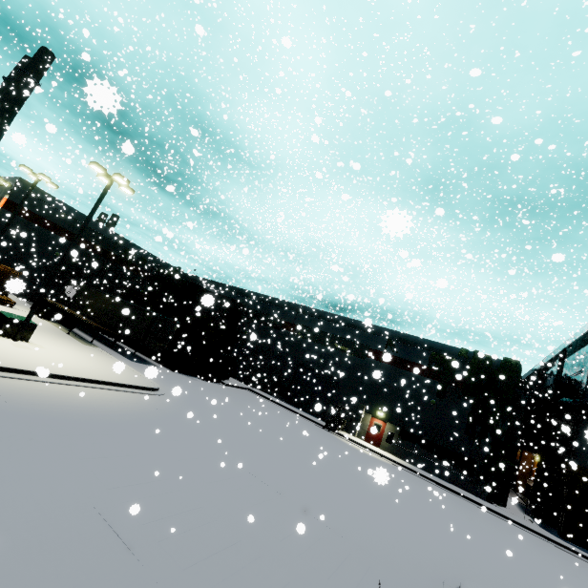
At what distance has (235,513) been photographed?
836 cm

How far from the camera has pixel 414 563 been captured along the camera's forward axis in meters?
9.56

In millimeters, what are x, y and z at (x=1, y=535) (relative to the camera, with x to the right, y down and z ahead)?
(-4728, 3926, 4993)

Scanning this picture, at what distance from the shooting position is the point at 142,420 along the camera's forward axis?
12387 millimetres

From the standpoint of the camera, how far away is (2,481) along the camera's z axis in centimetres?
616

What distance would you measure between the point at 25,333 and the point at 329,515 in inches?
666

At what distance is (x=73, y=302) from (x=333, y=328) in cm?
2670

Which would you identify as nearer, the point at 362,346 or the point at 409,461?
the point at 409,461

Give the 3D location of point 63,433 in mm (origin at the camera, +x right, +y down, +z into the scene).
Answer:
(-6678, 4077, 8931)

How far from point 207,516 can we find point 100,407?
7.02 m

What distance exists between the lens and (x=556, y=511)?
79.3ft

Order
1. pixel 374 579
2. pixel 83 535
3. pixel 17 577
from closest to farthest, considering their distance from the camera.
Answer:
pixel 17 577 < pixel 83 535 < pixel 374 579

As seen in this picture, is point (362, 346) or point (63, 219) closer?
point (362, 346)

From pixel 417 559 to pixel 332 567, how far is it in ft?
13.6

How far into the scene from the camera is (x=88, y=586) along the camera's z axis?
15.5ft

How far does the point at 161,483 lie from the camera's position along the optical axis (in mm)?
8369

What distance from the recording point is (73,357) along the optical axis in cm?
1663

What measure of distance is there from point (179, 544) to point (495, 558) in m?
13.9

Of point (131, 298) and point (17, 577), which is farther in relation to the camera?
point (131, 298)

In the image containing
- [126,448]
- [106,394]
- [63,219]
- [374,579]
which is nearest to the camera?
[374,579]

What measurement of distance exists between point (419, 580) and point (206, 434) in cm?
923

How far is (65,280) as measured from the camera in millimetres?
35553

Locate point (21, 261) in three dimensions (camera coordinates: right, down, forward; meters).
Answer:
(-28.23, -3.34, 31.96)
